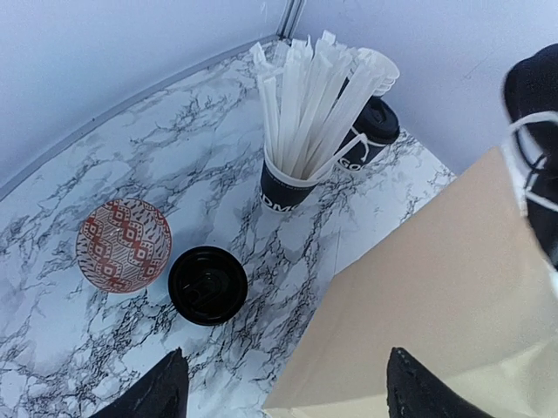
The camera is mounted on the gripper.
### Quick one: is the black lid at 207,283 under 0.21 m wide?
yes

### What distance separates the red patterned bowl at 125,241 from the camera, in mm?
343 mm

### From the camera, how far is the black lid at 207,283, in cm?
33 cm

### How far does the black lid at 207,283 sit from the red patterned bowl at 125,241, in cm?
13 cm

